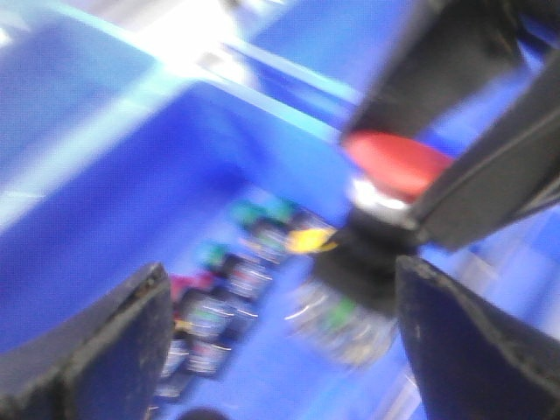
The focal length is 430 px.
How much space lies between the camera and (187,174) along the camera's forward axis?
516 millimetres

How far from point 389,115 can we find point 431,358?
75 millimetres

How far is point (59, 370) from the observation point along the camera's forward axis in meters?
0.06

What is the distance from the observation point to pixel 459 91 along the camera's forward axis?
145 millimetres

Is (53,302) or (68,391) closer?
(68,391)

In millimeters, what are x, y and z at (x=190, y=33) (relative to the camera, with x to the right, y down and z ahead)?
(-208, -361, 992)

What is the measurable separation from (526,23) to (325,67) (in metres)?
0.49

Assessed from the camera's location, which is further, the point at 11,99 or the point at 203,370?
the point at 11,99

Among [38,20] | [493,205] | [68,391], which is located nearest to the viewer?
[68,391]

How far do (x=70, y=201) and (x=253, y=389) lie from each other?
251mm

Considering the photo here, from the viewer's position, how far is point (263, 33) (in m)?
0.51

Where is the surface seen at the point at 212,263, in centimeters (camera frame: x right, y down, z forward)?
(-7.4, 7.9, 46.5)

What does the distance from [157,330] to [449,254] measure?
7.9 cm

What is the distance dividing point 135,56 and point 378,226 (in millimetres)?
492

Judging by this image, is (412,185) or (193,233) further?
(193,233)

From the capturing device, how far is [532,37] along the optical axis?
14.2 cm

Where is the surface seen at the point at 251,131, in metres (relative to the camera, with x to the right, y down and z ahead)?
(-0.031, -0.062, 0.451)

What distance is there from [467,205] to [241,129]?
373 millimetres

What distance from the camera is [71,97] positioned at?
0.69m

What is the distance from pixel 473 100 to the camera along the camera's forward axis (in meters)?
0.15

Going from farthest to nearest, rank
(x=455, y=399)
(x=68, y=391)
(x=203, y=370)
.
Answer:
(x=203, y=370)
(x=455, y=399)
(x=68, y=391)

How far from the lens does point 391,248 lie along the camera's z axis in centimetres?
13.6

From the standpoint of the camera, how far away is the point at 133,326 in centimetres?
8.6
